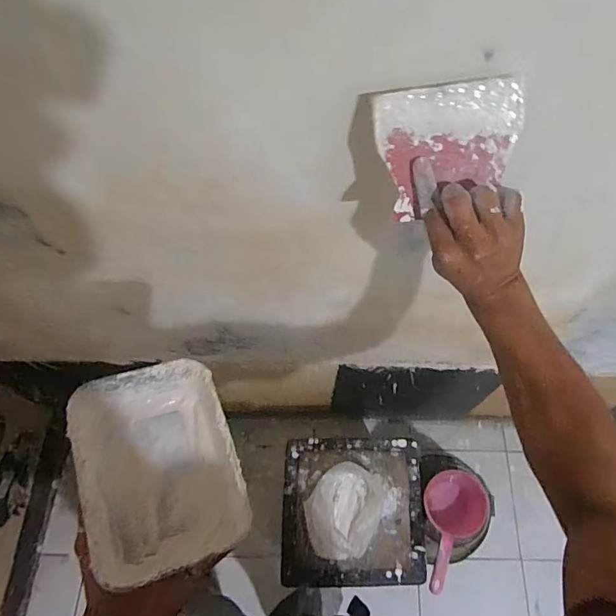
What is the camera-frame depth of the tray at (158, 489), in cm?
40.4
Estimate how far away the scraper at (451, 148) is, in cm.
40.7
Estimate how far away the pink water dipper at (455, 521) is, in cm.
107.6
